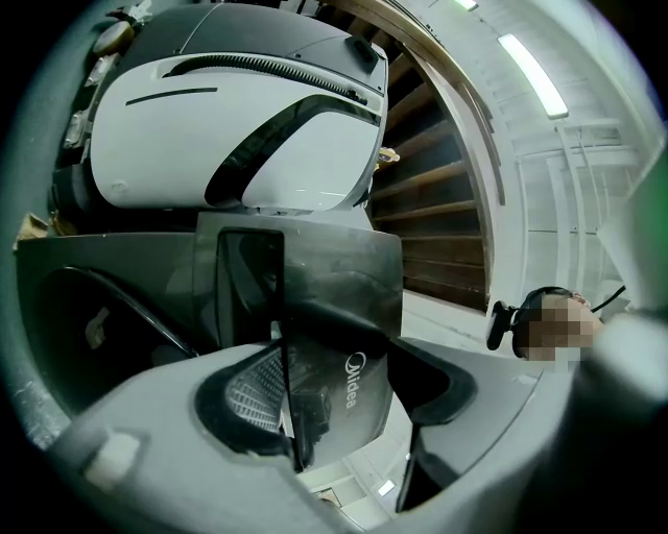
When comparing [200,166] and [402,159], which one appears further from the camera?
[402,159]

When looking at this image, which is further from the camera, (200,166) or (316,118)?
(316,118)

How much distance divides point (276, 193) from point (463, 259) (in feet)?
4.861

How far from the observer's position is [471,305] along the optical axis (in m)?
1.298

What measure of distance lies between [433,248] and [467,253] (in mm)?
345

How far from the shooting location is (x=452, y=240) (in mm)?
1242

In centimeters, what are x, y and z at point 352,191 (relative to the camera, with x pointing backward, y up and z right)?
(-45.3, 22.0, 4.9)

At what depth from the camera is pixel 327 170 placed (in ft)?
1.268

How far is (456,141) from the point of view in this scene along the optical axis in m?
0.679

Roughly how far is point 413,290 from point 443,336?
0.739 meters

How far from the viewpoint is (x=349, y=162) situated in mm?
387

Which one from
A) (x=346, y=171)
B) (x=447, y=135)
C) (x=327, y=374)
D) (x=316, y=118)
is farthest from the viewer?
(x=447, y=135)

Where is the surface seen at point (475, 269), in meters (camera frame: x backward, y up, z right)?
(-1.152, -0.055, 1.255)

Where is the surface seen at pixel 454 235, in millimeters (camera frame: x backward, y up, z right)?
(-1100, 231, 964)

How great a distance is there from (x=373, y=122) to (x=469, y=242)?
4.226 ft

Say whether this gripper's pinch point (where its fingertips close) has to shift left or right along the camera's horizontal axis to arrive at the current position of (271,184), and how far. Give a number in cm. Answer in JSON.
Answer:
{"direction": "left", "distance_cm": 17.2}

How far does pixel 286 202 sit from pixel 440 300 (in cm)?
184.7

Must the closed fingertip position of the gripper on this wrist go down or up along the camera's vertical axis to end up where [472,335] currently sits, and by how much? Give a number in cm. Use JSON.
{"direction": "down", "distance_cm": 61.5}

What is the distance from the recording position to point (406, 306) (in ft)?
6.194

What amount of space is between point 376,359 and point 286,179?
0.420 meters

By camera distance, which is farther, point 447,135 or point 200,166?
point 447,135

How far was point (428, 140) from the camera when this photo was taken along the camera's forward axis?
34.31 inches

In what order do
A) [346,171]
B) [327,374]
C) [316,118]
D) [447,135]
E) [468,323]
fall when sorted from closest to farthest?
[327,374] → [316,118] → [346,171] → [447,135] → [468,323]

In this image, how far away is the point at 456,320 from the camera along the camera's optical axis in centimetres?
127.9

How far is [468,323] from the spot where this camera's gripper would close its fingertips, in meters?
1.703

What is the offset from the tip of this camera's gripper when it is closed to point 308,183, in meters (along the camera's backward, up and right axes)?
(-0.289, 0.273, -0.083)

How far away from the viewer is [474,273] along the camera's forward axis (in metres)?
1.162
